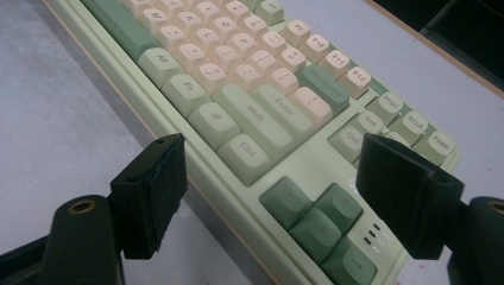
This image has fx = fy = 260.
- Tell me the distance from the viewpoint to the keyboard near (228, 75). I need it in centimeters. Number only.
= 15.4
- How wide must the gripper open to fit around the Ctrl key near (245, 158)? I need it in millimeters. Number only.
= 22
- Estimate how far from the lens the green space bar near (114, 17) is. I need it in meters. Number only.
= 0.150
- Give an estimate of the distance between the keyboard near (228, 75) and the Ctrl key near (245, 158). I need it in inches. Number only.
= 2.3
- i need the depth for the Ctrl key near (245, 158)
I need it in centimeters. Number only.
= 12.1
